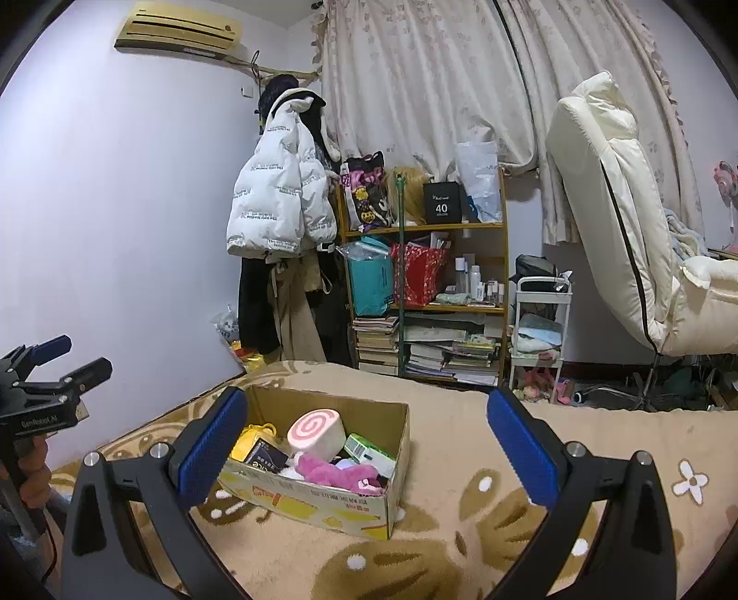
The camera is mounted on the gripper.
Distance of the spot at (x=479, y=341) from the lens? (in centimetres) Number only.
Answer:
111.7
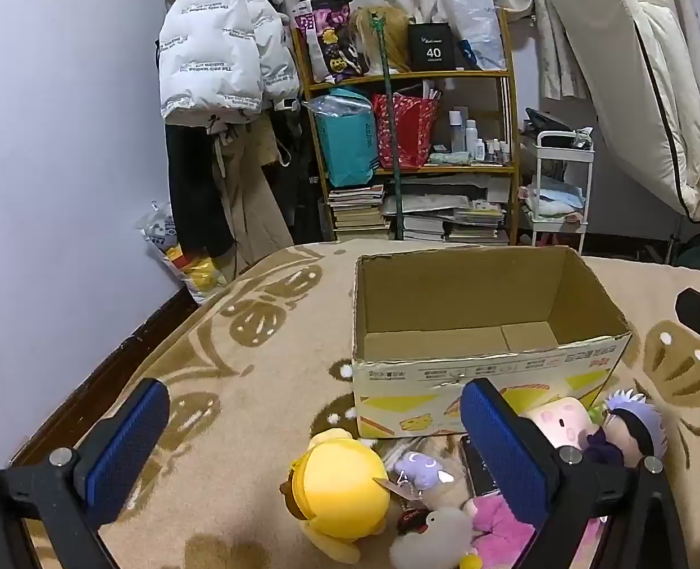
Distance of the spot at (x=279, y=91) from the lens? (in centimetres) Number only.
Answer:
92.8
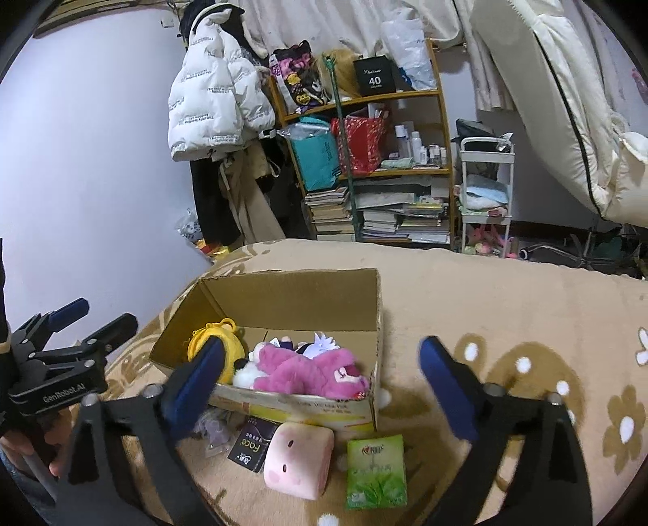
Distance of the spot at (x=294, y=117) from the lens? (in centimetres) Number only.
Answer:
93.0
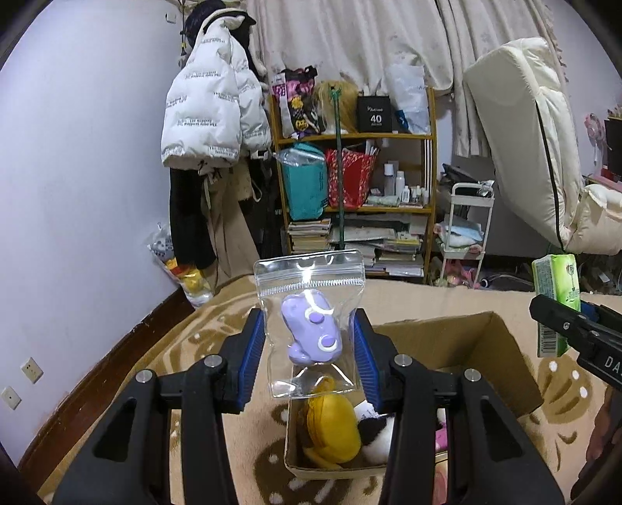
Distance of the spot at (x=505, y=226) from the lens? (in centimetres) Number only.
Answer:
106.5
